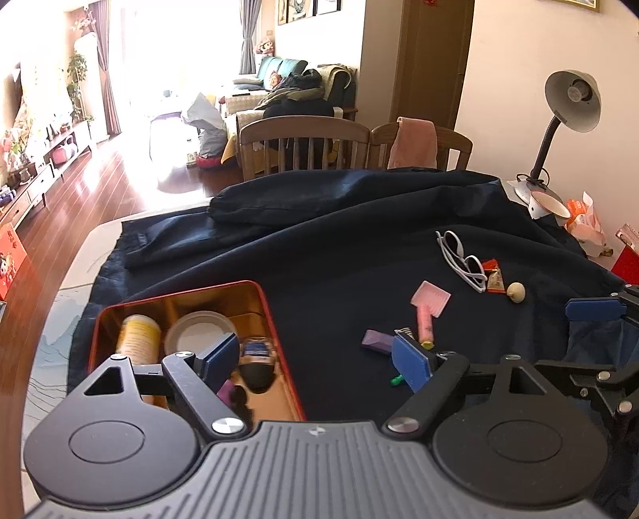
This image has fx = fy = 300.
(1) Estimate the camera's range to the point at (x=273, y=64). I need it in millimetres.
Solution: Close to 3116 millimetres.
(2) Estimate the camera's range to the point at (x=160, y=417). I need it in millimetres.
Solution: Close to 57 millimetres.
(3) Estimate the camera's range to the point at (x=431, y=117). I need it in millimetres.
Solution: Close to 2193 millimetres.
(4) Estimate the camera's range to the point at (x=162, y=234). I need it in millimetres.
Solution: Close to 422 millimetres.
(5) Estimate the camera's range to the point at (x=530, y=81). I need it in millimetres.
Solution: Close to 698 millimetres.
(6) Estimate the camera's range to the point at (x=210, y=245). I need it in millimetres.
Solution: Close to 426 millimetres.
